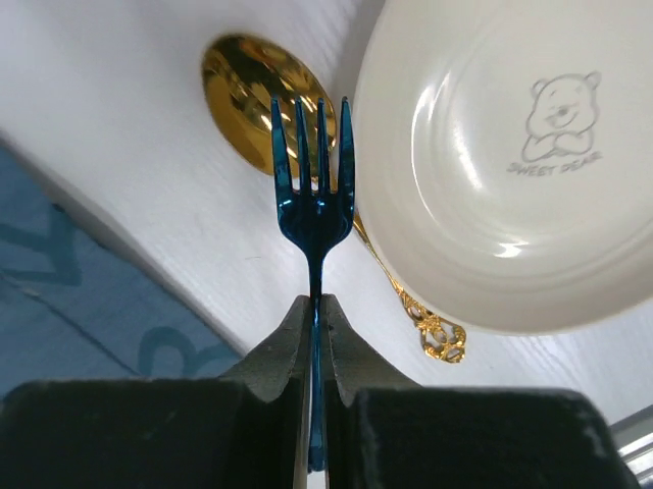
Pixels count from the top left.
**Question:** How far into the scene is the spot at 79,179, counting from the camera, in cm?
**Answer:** 17.1 cm

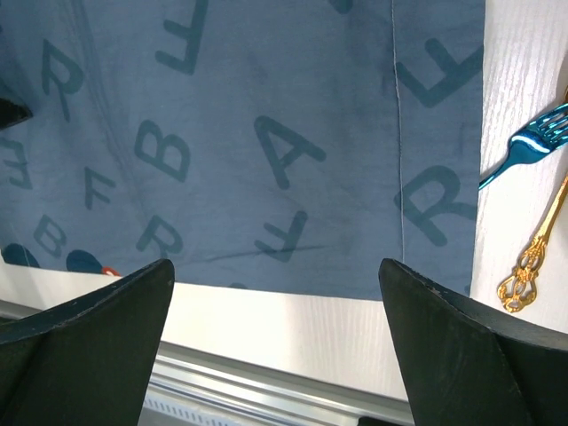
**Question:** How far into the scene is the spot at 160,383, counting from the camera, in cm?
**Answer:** 49.9 cm

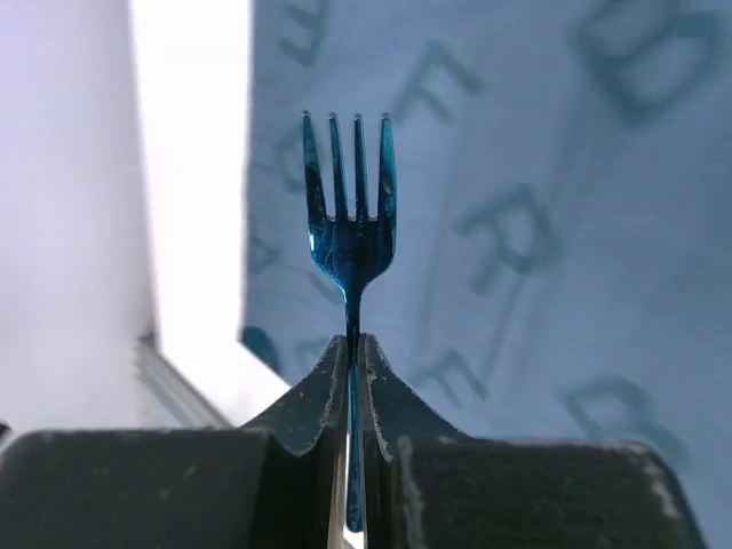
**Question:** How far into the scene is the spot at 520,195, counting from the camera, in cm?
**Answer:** 22.9 cm

